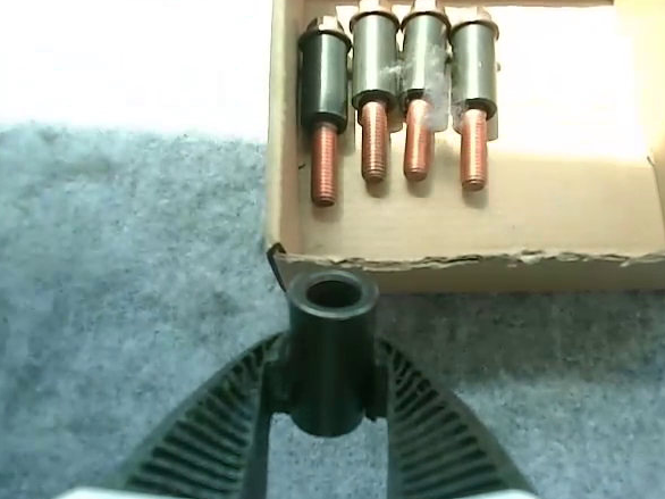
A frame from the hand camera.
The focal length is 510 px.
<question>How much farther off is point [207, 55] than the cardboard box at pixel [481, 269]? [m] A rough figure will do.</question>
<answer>~0.07 metres.</answer>
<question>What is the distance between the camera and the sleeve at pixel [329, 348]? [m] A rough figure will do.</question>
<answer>~0.11 metres.</answer>
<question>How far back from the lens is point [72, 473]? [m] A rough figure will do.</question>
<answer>~0.16 metres.</answer>
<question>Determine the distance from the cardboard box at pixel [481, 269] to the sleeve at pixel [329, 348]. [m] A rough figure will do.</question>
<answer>~0.06 metres.</answer>
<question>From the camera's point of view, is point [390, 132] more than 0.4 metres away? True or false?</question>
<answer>False.</answer>
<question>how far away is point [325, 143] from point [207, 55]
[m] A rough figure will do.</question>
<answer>~0.07 metres.</answer>
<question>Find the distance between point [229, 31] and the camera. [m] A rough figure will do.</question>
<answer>~0.22 metres.</answer>
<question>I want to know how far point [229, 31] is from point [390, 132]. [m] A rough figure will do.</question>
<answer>~0.08 metres.</answer>
